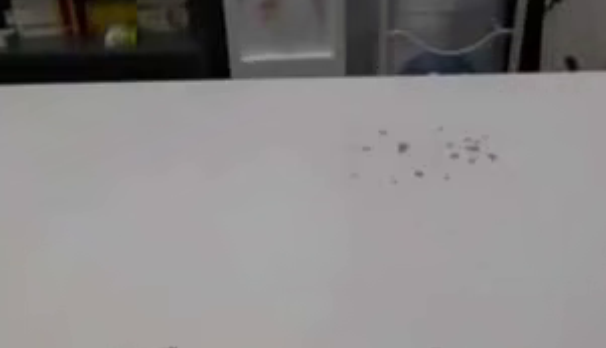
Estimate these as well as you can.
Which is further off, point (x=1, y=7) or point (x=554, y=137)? point (x=1, y=7)
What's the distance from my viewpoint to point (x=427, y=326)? approx. 36.0cm
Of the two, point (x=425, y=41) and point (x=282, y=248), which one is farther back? point (x=425, y=41)
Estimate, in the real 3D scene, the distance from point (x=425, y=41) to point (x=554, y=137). approx. 152.1cm
